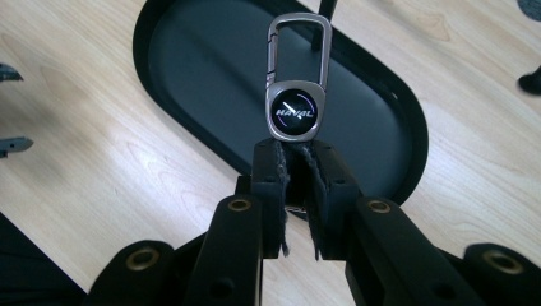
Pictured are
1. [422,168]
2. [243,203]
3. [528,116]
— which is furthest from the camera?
[528,116]

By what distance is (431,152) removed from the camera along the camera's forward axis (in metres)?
0.267

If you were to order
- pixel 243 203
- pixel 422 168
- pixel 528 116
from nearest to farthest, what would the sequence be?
pixel 243 203
pixel 422 168
pixel 528 116

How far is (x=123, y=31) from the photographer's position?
290 millimetres

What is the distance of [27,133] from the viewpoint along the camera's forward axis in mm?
288

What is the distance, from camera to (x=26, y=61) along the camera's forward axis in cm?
29.3

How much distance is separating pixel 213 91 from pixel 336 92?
0.400ft

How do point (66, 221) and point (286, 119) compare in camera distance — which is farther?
point (66, 221)

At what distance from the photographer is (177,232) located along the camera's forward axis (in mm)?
274

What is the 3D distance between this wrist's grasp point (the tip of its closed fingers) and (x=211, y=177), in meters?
0.177

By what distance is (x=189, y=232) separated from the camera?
27.3 centimetres

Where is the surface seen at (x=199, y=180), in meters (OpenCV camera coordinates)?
(-0.070, 0.028, 0.276)

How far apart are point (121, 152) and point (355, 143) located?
0.769 ft

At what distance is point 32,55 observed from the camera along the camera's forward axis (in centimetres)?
29.3

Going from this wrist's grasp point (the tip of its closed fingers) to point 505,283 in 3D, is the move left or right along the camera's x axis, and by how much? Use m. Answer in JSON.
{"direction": "right", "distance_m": 0.035}

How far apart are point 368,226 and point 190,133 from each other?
9.28 inches

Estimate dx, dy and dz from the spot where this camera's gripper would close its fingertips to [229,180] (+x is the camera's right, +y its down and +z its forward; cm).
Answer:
(-4.9, 2.1, 16.2)

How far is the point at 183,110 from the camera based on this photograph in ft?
0.918

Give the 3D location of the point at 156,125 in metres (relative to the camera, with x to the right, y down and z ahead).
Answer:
(-0.116, -0.028, 0.282)

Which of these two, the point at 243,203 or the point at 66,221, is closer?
the point at 243,203

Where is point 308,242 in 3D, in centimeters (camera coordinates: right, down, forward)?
(3.7, 8.7, 26.7)

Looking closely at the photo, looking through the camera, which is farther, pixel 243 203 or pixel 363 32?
pixel 363 32

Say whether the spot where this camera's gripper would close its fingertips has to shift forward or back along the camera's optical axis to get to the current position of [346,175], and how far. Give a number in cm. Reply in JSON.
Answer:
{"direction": "back", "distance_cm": 3.4}

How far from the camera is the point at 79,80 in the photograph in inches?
11.37

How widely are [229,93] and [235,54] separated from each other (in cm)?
4.1

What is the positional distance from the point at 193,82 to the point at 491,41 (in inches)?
11.82

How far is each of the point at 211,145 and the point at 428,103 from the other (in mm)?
217
